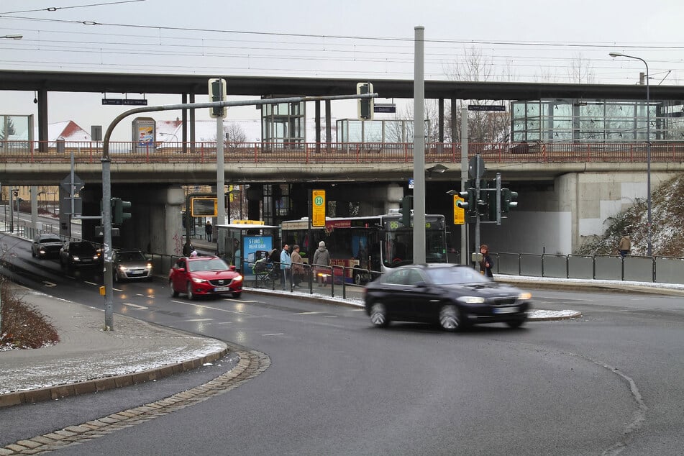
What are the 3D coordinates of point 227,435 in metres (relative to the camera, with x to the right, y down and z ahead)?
(-1.12, 2.03, 8.31)

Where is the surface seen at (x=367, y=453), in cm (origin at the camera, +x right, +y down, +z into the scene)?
(22, 196, 739)

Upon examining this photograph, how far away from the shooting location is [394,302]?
1909 cm

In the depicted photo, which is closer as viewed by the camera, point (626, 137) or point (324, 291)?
point (324, 291)

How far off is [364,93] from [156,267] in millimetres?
30593

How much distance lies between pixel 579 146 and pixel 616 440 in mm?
44028

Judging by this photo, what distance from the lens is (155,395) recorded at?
35.9 ft

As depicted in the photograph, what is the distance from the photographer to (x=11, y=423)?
29.7 ft

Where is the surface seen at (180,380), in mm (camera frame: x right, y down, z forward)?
(-2350, 2209, 12359)

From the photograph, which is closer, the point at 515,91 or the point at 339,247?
the point at 339,247

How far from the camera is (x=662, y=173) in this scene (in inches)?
1970

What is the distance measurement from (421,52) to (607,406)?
15111 millimetres

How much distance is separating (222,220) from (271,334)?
2128 centimetres

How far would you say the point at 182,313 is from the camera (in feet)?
84.7

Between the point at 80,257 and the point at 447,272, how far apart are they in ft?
126

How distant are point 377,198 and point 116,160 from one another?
639 inches

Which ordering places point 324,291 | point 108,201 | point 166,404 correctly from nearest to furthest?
point 166,404 → point 108,201 → point 324,291

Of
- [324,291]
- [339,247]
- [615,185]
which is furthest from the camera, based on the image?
[615,185]

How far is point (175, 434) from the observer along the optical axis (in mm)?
8422

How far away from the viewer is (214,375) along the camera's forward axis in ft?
42.3

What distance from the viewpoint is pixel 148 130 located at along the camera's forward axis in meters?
58.0

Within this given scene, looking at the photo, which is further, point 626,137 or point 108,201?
point 626,137

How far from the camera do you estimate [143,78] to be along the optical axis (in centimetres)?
4828
